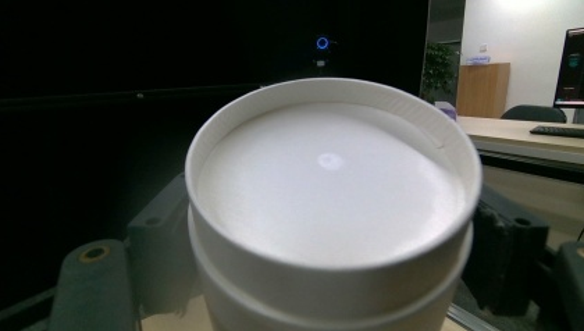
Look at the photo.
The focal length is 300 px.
<question>I need to know which is nearer the camera, the spot at (566, 18) or the spot at (285, 56).</question>
<answer>The spot at (285, 56).</answer>
<question>Could you tell me how far apart the spot at (552, 20) and the spot at (435, 95) really are?</question>
<answer>1.40 m.</answer>
<question>I'm trying to figure out if the spot at (513, 45) or the spot at (228, 162) is closer to the camera. Which?</question>
<answer>The spot at (228, 162).</answer>
<question>Report the point-to-point distance between the spot at (566, 18) and the spot at (513, 45).</question>
<answer>0.50 m.</answer>
<question>Is the spot at (476, 68) in excess of 5.3 m from the lens? Reply YES or NO.</question>
<answer>NO.</answer>
<question>Nearer to camera: the spot at (552, 20), or the spot at (435, 95)?</question>
<answer>The spot at (552, 20).</answer>
<question>In three-dimensional space, how far apart are the spot at (228, 162) and the spot at (285, 56)?</question>
<answer>1.50 m.</answer>
